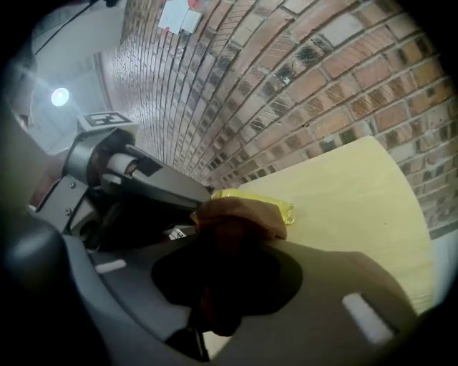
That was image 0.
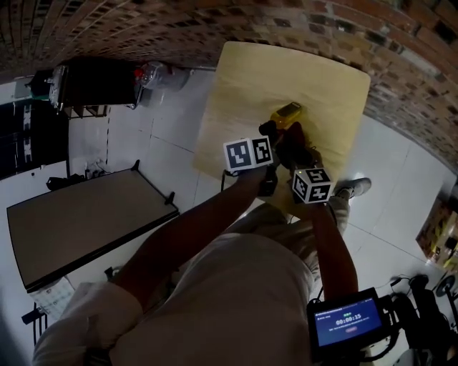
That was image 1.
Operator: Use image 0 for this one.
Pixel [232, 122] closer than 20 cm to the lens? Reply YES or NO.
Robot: NO.
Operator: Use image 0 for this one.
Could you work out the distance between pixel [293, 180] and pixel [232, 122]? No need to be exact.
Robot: Roughly 31 cm.
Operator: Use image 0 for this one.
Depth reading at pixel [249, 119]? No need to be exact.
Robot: It's about 36 cm away.
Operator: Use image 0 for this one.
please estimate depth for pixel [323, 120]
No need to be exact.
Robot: Its depth is about 22 cm.
